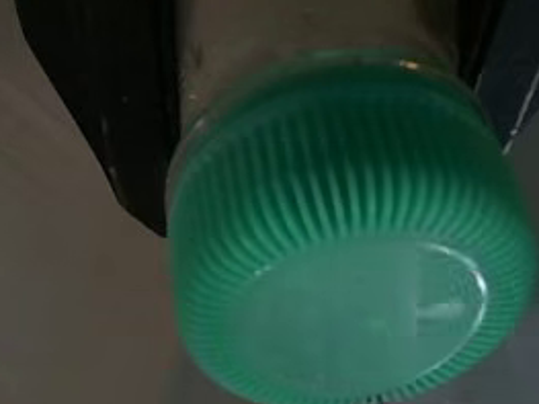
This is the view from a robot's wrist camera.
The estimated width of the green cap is 0.029 m.
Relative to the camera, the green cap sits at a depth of 0.061 m.
